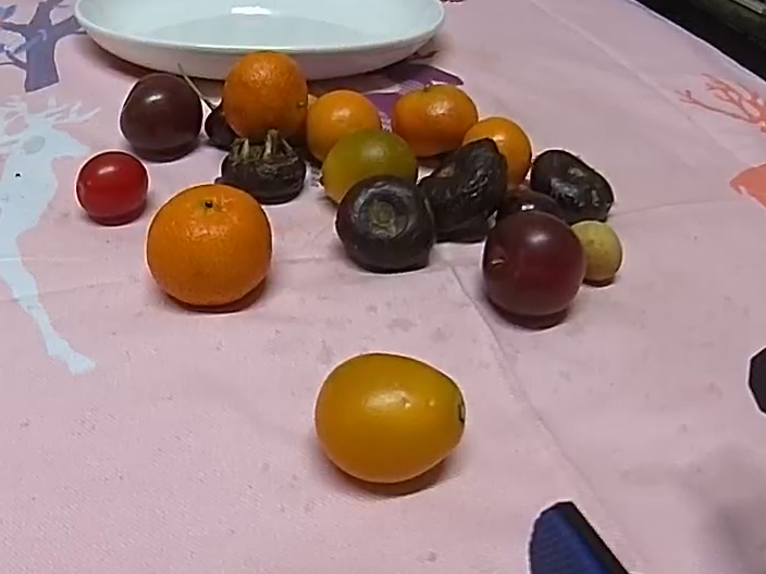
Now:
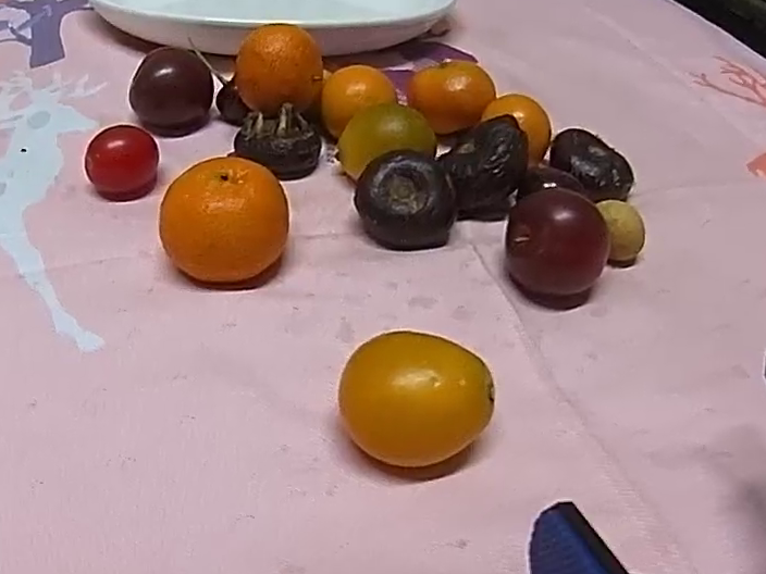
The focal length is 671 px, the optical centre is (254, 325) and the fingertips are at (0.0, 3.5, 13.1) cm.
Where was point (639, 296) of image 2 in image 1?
[616, 315]
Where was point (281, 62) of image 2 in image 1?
[266, 89]
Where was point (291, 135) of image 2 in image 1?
[276, 160]
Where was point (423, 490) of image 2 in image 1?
[399, 506]
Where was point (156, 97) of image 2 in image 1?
[146, 123]
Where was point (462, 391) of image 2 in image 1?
[433, 411]
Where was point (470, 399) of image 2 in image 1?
[441, 419]
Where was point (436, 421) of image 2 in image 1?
[409, 440]
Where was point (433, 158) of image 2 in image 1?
[413, 182]
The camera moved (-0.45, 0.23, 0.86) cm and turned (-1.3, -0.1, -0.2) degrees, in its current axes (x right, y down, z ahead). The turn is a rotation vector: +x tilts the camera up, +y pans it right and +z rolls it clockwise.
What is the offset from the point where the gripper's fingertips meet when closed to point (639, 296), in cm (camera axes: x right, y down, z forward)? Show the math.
Match in image 1: (616, 315)
Lens distortion: too large to triangulate
Depth by eye ≈ 22.3 cm
Right of the camera ≈ 14.5 cm
Down from the camera ≈ -1.1 cm
From the fingertips = (right, down, depth) - fingertips = (14.5, -1.1, 22.3) - (0.0, 3.5, 13.1) = (14.5, -4.6, 9.2) cm
Would closing now pinch that exact spot? no
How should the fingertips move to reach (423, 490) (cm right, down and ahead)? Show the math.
Match in image 1: (399, 506)
Lens distortion: small
With the camera's turn undone = (399, 506) rotated by (1.3, 0.1, 0.2) degrees = (399, 490)
Shift in x = 399 - 423 = -24 px
Pixels from centre = 399 - 254 = 145 px
Depth = (focal length · move right - pixels from centre · move ahead) / shift = (671 · (-0.45) - 145 · 0.86) / (-24) = (-301.95 - 124.7) / (-24) = -426.65 / (-24) = 17.8 cm
Right of the camera ≈ 4.7 cm
Down from the camera ≈ 4.6 cm
From the fingertips = (right, down, depth) - fingertips = (4.7, 4.6, 17.8) - (0.0, 3.5, 13.1) = (4.7, 1.1, 4.7) cm
Would closing now pinch that exact spot? no
